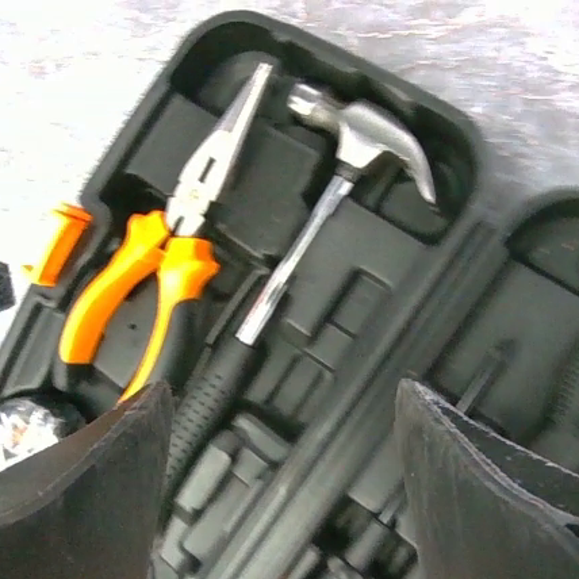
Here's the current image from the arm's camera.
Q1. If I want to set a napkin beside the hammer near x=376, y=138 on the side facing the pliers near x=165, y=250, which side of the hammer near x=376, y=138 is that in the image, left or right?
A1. left

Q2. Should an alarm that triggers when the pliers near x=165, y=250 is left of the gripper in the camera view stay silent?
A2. no

